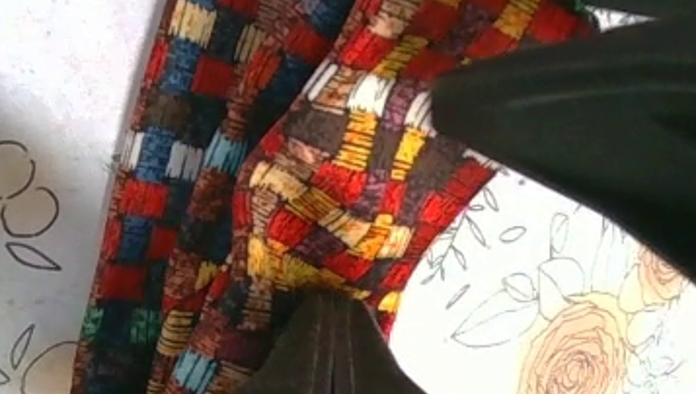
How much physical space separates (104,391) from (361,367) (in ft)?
0.178

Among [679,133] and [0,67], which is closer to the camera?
[679,133]

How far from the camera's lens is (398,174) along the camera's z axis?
126 mm

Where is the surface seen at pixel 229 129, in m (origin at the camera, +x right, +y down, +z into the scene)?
(-0.019, -0.011, 0.136)

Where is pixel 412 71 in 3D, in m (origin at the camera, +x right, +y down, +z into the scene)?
(0.009, -0.018, 0.119)

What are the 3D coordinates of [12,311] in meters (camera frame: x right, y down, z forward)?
(-0.054, 0.018, 0.134)

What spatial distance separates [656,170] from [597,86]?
15 mm

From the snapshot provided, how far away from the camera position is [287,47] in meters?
0.124

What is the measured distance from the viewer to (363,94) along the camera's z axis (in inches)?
4.65

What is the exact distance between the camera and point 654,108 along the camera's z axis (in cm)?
8.9

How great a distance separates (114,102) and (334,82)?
0.040 meters

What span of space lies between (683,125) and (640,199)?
1.9 cm

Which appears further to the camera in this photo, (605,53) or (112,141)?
(112,141)

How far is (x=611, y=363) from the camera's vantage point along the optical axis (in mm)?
217

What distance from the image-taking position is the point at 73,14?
0.128m

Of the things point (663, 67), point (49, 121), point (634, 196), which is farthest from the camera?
point (49, 121)

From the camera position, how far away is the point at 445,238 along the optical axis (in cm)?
17.8

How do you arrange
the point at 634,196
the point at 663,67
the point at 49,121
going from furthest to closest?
the point at 49,121, the point at 634,196, the point at 663,67

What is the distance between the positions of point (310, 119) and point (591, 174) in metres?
0.038

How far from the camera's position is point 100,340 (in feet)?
0.453

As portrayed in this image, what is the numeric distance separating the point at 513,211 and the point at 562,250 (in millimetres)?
20

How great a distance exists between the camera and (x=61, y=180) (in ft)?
0.438

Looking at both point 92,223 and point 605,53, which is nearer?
point 605,53
